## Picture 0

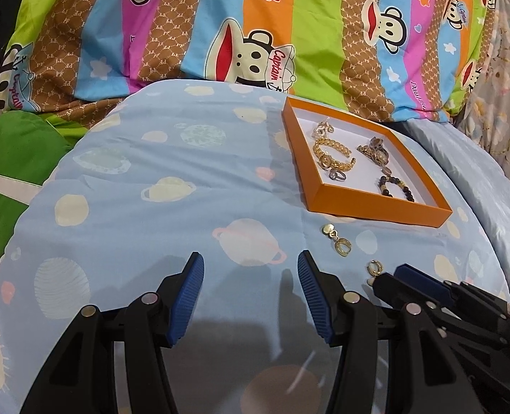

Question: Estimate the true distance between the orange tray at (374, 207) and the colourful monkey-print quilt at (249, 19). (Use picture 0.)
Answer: My estimate is 48.5 centimeters.

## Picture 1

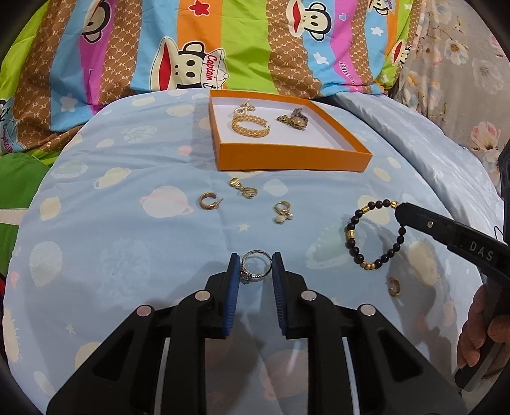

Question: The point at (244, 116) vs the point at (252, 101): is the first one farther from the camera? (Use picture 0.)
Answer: No.

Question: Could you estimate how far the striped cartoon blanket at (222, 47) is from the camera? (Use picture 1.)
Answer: I'd say 41.0 centimeters.

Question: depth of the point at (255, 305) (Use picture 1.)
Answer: Close to 11.9 centimeters.

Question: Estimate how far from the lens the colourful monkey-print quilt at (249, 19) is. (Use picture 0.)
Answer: It's roughly 37.0 centimeters from the lens.

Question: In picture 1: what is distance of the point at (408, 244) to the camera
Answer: Somewhere near 17.5 centimeters.

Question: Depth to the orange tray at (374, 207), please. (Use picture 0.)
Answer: Roughly 18.3 centimeters from the viewpoint.

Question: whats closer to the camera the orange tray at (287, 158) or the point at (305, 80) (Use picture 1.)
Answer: the orange tray at (287, 158)

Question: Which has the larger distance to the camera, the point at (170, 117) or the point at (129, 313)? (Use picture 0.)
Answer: The point at (170, 117) is deeper.

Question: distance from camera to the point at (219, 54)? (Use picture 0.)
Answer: Roughly 40.1 centimeters from the viewpoint.

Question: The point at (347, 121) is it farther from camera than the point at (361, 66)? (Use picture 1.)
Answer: No.

